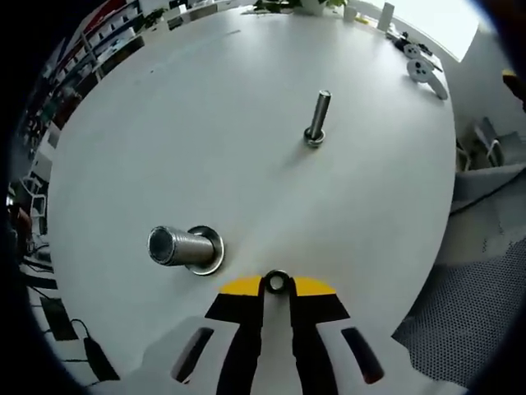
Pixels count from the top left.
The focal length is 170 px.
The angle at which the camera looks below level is 71 deg.
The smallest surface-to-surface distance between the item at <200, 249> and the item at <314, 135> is 0.110 m.
